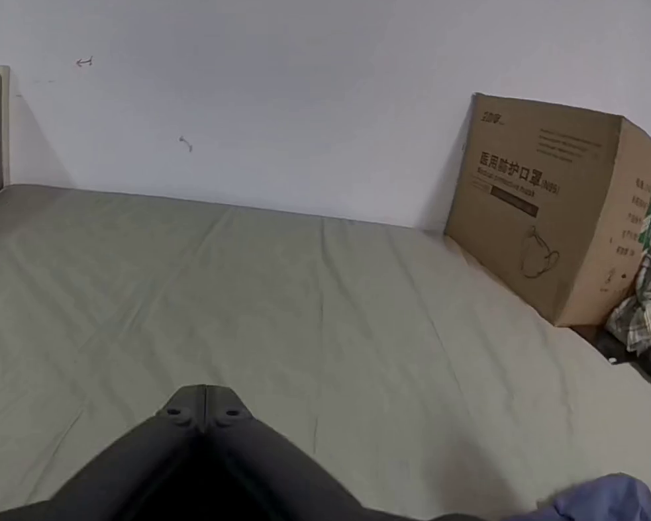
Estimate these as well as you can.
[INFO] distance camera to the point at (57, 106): 83.9cm
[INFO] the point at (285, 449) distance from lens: 8.0cm
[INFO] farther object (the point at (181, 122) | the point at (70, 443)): the point at (181, 122)
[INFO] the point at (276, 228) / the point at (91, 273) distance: 52.3cm
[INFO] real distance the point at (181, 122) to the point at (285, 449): 107.4cm
